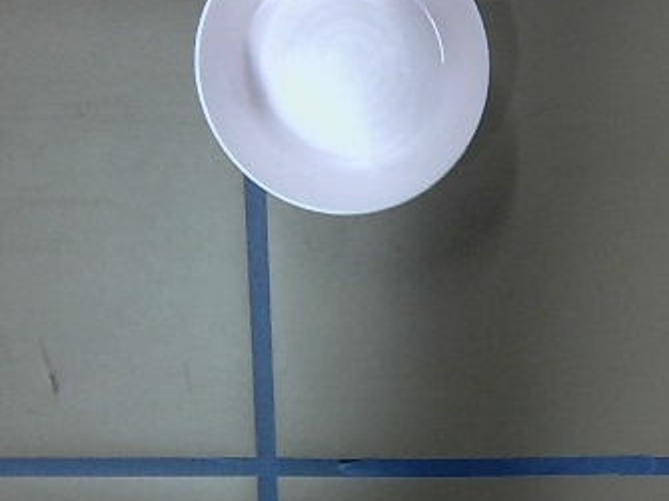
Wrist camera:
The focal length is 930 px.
- Tell me the distance between the camera and the point at <324, 312>. In inches, please.
- Approximately 17.7 inches
- Tell me the distance between the camera and the point at <460, 470>. In inches, please.
- Approximately 18.2 inches
- Tell me the distance between the camera and the point at <364, 246>. In inches, please.
- Approximately 17.3 inches
- Tell me the distance between the camera and the point at <566, 334>. In inches, please.
- Approximately 17.4 inches
- Tell me the distance between the camera and the point at <536, 454>. In inches, please.
- Approximately 18.0 inches
- Tell me the distance between the camera and the point at <68, 28>. In inches, please.
- Approximately 16.9 inches
- Say whether the point at <94, 46> is located less than 30 inches from the camera that shot this.
- Yes
- What's the length of the vector from the point at <460, 470> to the point at <68, 28>? In inches, please.
- Approximately 11.0 inches
